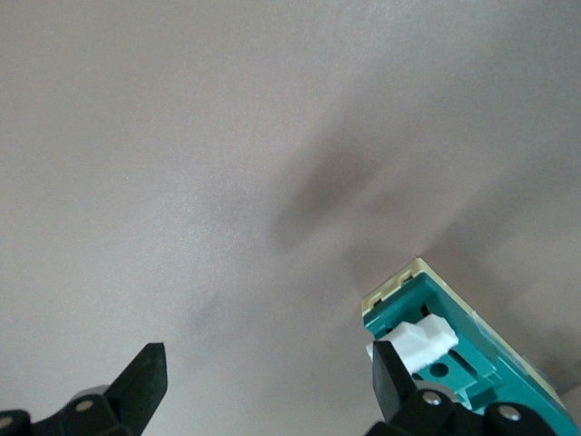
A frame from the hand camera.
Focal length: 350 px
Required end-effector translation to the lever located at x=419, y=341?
Right: 67 mm, up: 7 mm, back: 9 mm
